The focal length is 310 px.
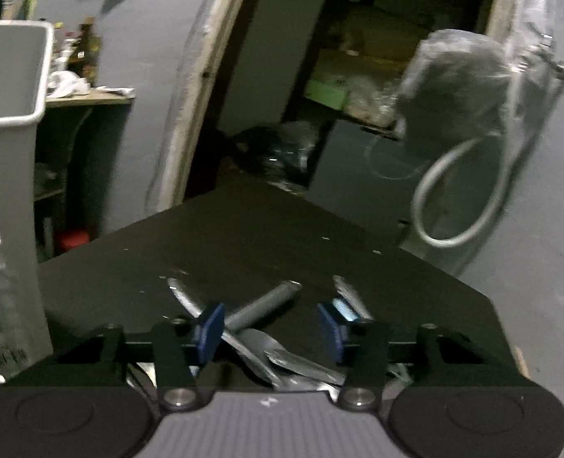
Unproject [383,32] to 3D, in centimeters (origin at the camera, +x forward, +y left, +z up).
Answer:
(159.8, -66.2, 126.1)

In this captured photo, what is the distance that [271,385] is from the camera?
17.4 centimetres

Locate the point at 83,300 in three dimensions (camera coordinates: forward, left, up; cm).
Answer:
(17.5, 13.6, -4.9)

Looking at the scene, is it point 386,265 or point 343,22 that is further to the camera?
point 343,22

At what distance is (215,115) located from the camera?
936mm

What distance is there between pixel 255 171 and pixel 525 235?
4.834 feet

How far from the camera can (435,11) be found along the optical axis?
1.423m

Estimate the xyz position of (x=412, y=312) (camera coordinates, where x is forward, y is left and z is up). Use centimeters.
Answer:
(31.5, -14.8, -9.3)

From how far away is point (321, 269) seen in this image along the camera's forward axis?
0.331 m

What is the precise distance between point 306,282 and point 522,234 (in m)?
0.423

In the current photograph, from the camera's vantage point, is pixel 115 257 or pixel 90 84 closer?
pixel 115 257

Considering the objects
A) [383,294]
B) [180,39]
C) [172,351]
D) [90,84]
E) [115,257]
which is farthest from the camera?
[90,84]

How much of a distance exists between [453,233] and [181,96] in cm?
82.8

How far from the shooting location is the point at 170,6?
729 millimetres

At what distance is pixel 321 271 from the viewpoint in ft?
1.078

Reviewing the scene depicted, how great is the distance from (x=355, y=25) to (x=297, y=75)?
535mm

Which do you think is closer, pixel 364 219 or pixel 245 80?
pixel 364 219

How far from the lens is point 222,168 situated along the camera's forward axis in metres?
1.770

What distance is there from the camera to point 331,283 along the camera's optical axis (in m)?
0.313

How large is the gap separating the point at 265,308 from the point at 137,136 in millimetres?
900

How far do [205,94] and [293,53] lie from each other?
3.980 ft

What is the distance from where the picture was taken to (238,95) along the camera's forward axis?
1877mm

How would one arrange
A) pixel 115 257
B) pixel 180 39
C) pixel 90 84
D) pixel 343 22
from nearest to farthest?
pixel 115 257, pixel 180 39, pixel 90 84, pixel 343 22
